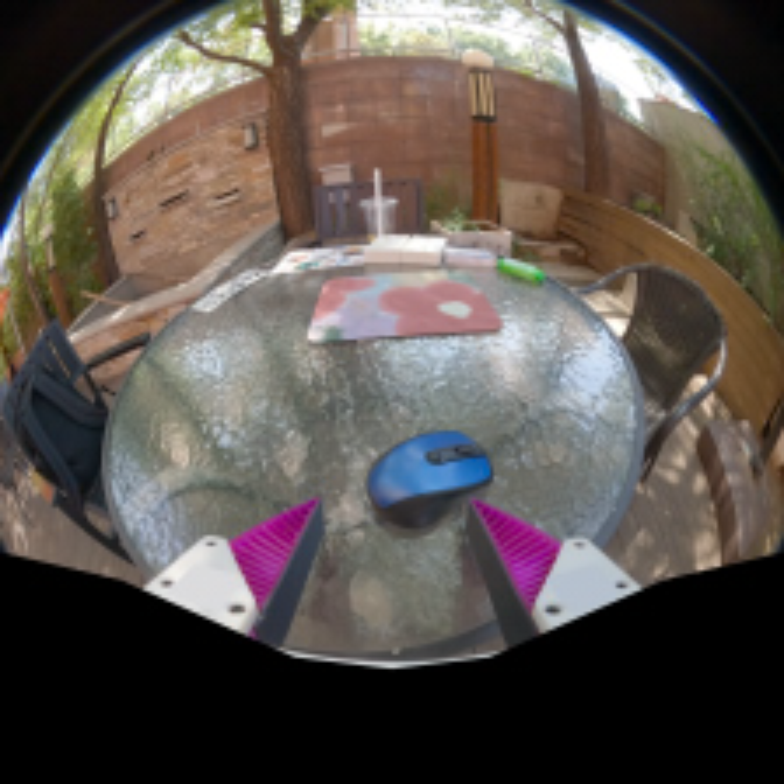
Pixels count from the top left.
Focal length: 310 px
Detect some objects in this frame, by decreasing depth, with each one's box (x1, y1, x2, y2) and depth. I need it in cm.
- black metal chair: [312, 178, 427, 245]; 114.9 cm
- clear plastic cup: [360, 196, 399, 238]; 61.2 cm
- white box: [364, 234, 410, 266]; 55.6 cm
- white box: [399, 234, 444, 266]; 54.8 cm
- green marker: [497, 256, 546, 284]; 50.1 cm
- floral mouse pad: [308, 273, 500, 343]; 43.4 cm
- blue computer mouse: [368, 430, 494, 532]; 19.7 cm

